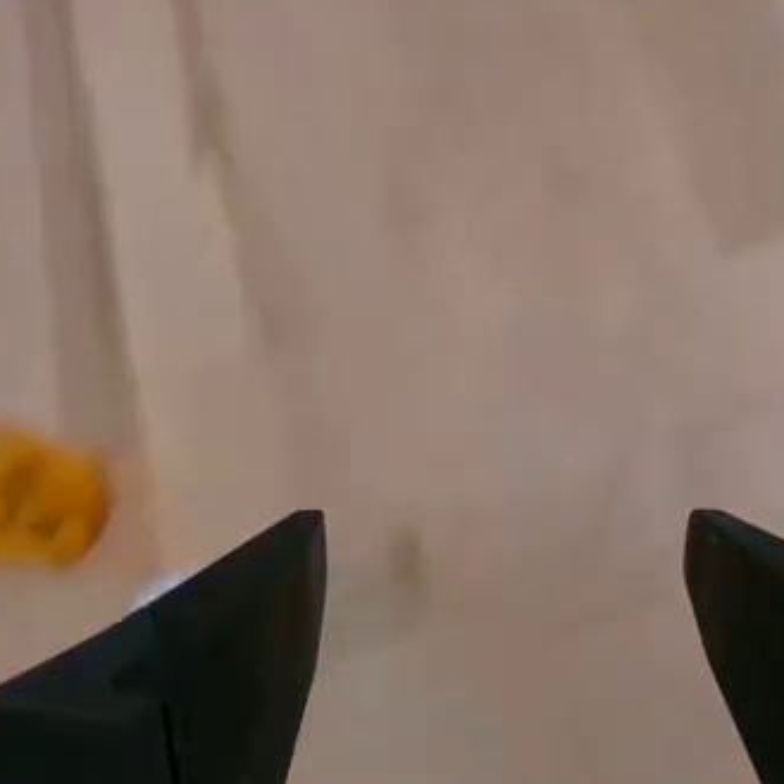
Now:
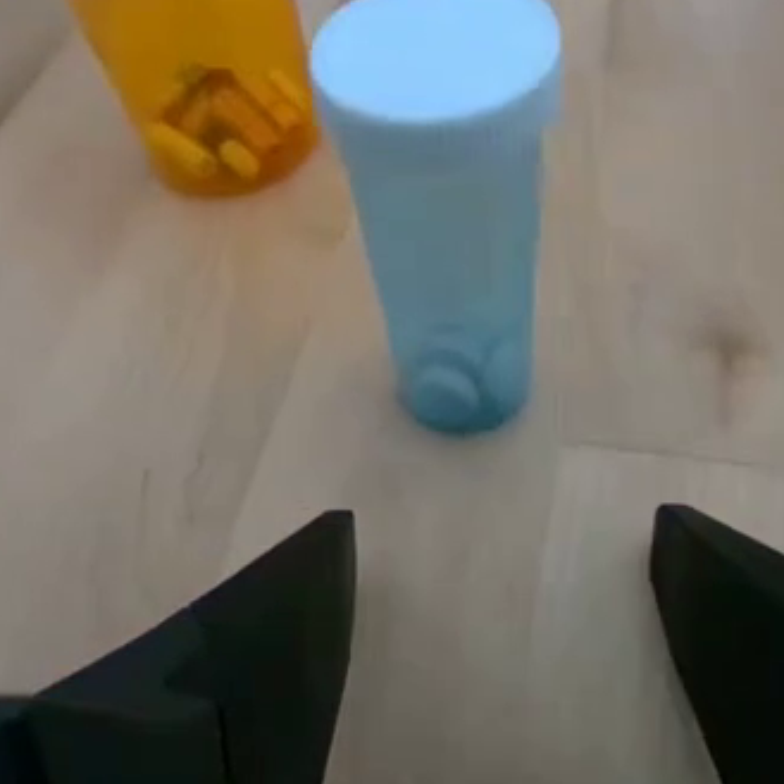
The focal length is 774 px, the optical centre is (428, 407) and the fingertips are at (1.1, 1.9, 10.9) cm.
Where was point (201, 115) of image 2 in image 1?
[29, 513]
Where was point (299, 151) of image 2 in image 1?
[105, 510]
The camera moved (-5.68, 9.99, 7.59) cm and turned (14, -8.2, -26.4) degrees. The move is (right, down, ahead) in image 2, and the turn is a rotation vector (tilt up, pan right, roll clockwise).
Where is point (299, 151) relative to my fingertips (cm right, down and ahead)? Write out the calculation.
Same point in image 1: (105, 510)
Lens distortion: small
Without the rotation = (105, 510) rotated by (-14, 8.2, 26.4) degrees = (161, 563)
Shift in y = 563 − 151 = 412 px
Pixels from centre = 563 − 407 = 156 px
Depth = (focal length × move down − pixels from centre × move ahead) ÷ shift = (774 × 9.99 − 156 × 7.59) ÷ 412 = (7732.26 − 1184.04) ÷ 412 = 6548.22 ÷ 412 = 15.9 cm
Right of the camera = (x − centre x) × depth ÷ focal length = (299 − 428) × 15.9 ÷ 774 = -2.6 cm
Down from the camera = (y − centre y) × depth ÷ focal length = (151 − 407) × 15.9 ÷ 774 = -5.3 cm
From the fingertips = (right, down, depth) − fingertips = (-2.6, -5.3, 15.9) − (1.1, 1.9, 10.9) = (-3.7, -7.2, 5.0) cm
Between the fingers? no
